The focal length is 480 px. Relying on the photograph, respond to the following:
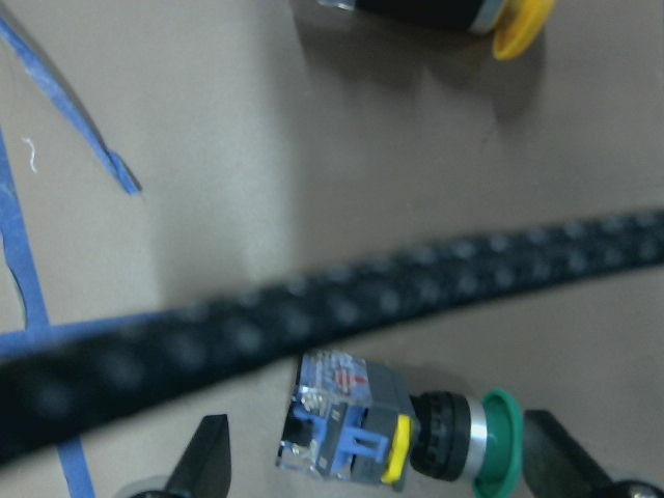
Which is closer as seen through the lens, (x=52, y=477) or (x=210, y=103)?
(x=210, y=103)

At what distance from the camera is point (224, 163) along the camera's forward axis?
0.557ft

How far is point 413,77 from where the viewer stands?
16.6cm

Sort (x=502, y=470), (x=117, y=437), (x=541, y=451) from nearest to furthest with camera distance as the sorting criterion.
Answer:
(x=541, y=451), (x=502, y=470), (x=117, y=437)

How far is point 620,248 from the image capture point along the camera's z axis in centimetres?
17.7

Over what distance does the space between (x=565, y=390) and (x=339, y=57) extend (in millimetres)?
151

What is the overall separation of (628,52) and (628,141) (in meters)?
0.030

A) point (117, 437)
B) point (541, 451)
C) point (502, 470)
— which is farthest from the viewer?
point (117, 437)

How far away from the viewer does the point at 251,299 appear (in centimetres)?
17.8

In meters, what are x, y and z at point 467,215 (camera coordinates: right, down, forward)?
(0.048, -0.013, 0.175)

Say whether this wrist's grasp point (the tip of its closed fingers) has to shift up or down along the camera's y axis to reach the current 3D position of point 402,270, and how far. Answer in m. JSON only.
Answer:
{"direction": "up", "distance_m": 0.050}

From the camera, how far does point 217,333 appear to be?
0.581ft

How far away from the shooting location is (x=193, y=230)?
17.4cm

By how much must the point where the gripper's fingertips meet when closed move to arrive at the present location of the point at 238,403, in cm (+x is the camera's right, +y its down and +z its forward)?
(-5.0, 0.1, 2.5)

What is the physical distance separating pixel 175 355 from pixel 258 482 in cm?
6.6

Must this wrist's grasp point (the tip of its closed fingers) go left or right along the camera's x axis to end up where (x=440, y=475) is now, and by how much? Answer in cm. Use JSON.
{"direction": "right", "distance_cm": 2.3}

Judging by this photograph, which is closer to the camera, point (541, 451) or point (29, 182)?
point (541, 451)

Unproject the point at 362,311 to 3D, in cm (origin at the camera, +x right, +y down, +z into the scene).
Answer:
(1.0, 2.3, 18.0)

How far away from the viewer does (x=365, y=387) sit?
0.521 feet

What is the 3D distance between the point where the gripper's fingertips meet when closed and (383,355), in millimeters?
30

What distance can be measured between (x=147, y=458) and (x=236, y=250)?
91 millimetres

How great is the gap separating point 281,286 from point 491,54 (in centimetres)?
11.0

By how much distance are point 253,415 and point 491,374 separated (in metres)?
0.093

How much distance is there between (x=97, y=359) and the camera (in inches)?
6.10

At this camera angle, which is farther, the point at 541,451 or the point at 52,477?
the point at 52,477

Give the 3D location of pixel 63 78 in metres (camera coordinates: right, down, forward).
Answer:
(-0.093, -0.059, 0.164)

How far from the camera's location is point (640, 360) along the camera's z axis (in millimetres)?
185
